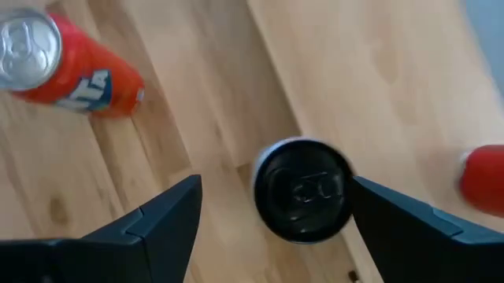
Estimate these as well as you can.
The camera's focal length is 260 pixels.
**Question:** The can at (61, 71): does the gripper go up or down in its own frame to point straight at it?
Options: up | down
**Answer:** up

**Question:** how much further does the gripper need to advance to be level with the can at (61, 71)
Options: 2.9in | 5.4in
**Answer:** 2.9in

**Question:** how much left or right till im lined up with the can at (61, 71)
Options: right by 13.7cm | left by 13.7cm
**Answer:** left by 13.7cm

